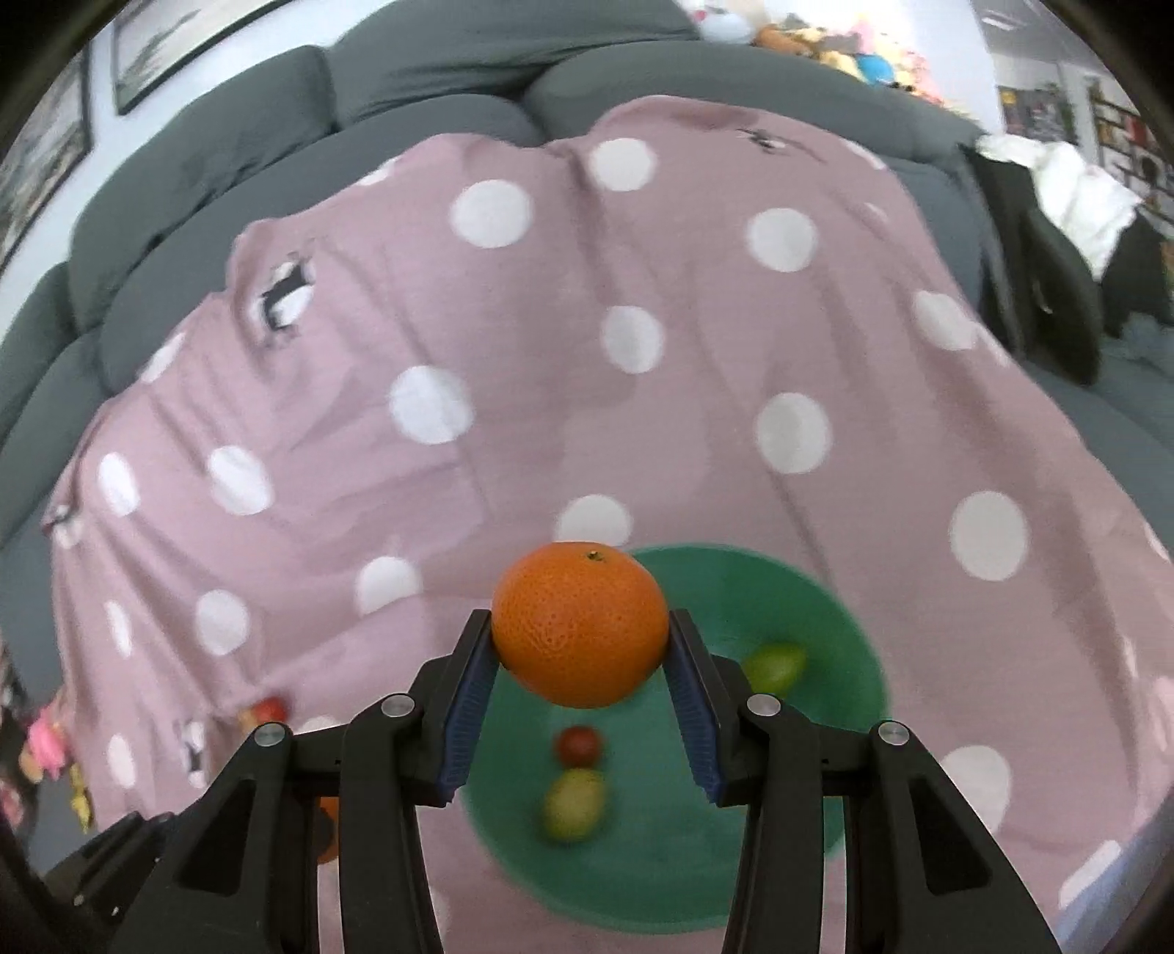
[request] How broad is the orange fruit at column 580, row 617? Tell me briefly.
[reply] Around 4.2 centimeters across.
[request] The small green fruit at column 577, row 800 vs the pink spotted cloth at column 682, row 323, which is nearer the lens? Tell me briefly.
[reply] The small green fruit, it seems.
